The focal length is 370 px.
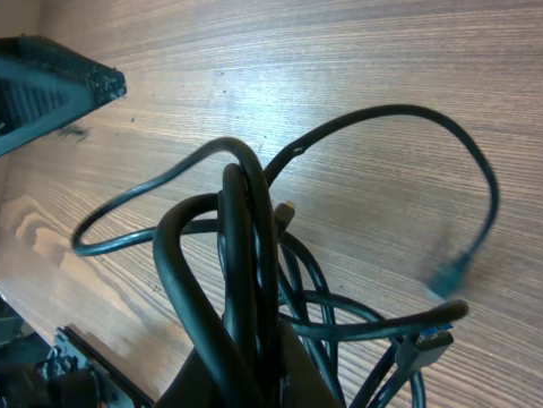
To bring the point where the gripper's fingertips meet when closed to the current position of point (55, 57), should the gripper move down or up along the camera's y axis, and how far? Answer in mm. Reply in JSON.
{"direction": "up", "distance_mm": 132}

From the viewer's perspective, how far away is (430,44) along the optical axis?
0.34 m

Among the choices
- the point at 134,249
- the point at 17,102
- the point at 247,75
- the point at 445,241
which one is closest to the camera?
the point at 17,102

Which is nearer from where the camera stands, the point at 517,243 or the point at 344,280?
the point at 517,243

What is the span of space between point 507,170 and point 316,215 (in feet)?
0.55

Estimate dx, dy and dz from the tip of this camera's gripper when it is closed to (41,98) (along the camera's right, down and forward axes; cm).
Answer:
(-13.2, -9.8, 11.5)

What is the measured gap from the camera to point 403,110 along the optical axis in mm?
343

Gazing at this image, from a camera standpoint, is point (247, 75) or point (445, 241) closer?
point (445, 241)

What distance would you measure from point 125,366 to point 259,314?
0.54 metres

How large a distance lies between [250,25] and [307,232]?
27.0cm

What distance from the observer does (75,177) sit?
2.159 ft

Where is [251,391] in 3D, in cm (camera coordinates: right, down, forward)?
(-0.4, 3.3, 6.5)

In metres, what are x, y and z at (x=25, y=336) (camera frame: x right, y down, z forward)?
(-1.441, 0.773, 2.062)

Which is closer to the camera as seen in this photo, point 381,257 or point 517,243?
point 517,243

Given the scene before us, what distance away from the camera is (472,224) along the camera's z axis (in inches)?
11.92

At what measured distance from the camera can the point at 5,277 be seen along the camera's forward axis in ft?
2.59

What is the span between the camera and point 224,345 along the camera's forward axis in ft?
0.22

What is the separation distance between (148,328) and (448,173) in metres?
0.42

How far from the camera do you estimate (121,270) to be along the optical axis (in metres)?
0.55

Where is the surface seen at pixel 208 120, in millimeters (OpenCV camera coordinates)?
(-83, -109, 479)

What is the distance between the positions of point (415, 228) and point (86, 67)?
11.31 inches

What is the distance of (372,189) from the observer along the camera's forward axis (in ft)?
1.15

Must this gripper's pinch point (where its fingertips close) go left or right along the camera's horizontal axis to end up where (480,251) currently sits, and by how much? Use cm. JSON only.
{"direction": "right", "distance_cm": 17.0}

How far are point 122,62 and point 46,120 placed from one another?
1.476ft

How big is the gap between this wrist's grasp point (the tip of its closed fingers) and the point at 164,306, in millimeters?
434

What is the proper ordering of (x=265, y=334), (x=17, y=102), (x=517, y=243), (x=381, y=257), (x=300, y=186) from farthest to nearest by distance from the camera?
(x=300, y=186) → (x=381, y=257) → (x=517, y=243) → (x=17, y=102) → (x=265, y=334)

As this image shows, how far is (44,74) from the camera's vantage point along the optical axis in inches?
8.11
